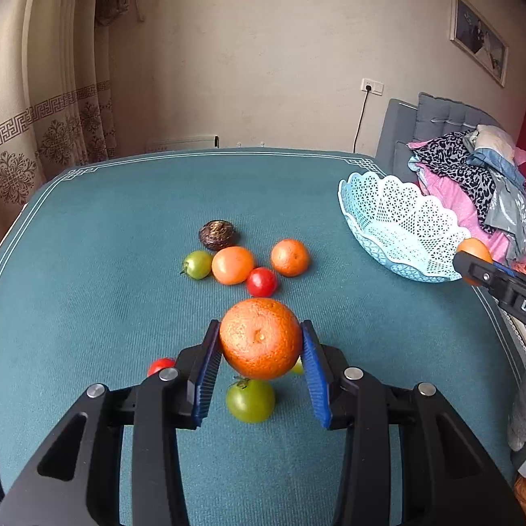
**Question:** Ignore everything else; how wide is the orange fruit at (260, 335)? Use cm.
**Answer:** 3.5 cm

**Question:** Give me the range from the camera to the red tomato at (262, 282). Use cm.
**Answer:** 22.8 cm

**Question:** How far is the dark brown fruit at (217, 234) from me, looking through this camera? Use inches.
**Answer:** 10.6 in

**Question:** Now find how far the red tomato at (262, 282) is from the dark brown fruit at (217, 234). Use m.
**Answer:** 0.080 m

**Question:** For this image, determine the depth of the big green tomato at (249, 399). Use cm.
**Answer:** 15.1 cm

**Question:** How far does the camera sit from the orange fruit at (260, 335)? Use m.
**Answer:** 0.102 m

